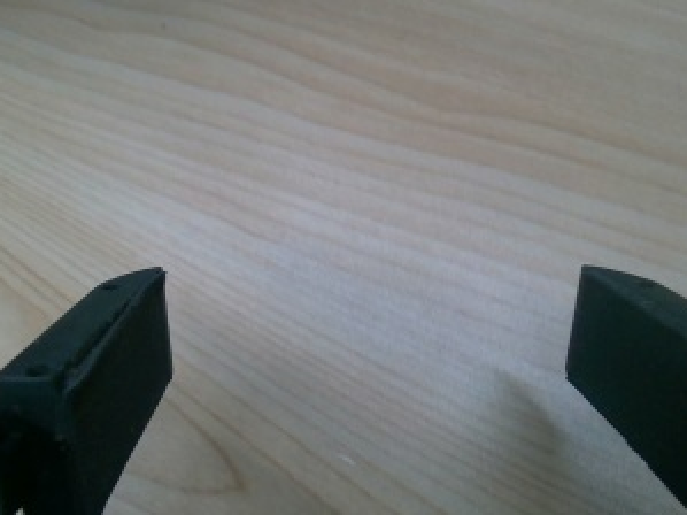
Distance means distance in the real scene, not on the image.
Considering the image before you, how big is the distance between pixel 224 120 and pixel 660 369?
0.13 m

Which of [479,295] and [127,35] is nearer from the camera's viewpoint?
[479,295]

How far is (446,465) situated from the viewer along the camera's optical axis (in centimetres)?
10.5

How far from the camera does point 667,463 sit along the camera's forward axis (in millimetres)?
74

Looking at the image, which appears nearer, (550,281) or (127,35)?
(550,281)

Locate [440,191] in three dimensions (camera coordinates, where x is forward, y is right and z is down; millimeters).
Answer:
(142, 27, -18)

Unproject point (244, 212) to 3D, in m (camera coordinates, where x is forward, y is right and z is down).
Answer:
(0.138, -0.028, -0.012)

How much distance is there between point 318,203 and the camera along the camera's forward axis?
140 mm

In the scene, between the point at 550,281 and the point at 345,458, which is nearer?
the point at 345,458

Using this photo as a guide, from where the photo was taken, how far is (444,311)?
0.402ft

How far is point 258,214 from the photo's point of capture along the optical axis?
0.452ft

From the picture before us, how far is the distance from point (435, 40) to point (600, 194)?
7.9 cm

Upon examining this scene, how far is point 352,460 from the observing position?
0.345 feet

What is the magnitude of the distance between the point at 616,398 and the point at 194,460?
0.08m

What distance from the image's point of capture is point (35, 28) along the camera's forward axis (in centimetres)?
18.4

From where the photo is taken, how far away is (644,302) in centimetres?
7.8

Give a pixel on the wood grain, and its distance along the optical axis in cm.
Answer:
[364, 267], 12.9 cm
